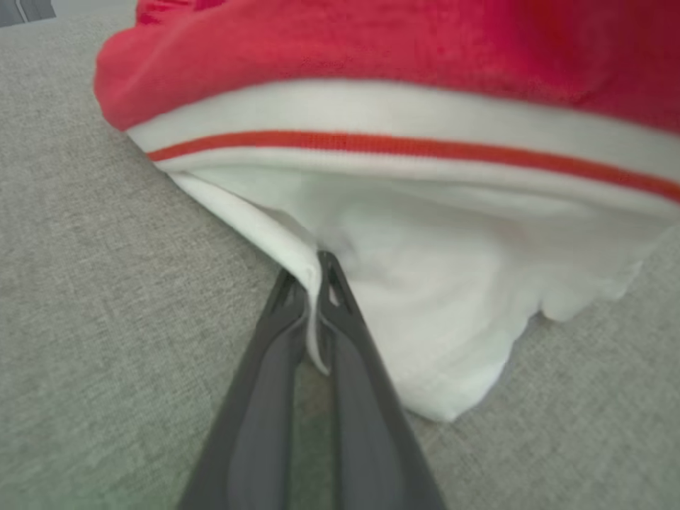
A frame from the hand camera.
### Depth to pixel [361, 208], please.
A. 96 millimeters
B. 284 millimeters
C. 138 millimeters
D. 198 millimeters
A.

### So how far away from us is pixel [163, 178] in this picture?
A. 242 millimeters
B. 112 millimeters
B.

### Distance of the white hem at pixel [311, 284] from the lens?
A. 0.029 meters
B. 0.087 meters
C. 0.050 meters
B.

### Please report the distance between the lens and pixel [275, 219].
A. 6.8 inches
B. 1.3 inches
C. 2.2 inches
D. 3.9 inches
D.

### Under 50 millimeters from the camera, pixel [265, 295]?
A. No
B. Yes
A.

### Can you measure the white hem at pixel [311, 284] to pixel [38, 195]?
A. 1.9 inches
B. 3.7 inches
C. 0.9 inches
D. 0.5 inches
B.

